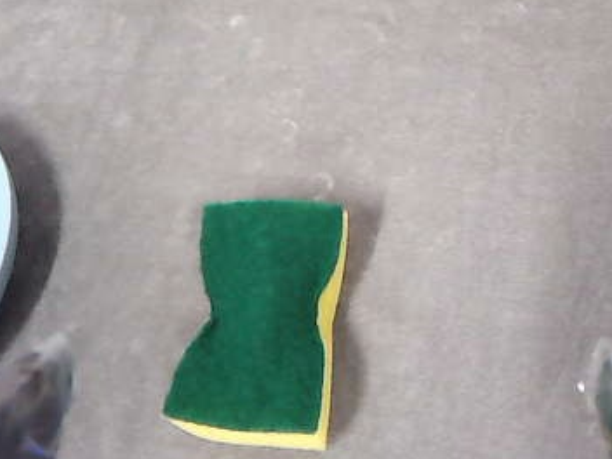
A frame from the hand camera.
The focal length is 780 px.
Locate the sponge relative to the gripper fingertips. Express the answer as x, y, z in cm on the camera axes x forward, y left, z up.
(17.9, 3.2, -4.1)
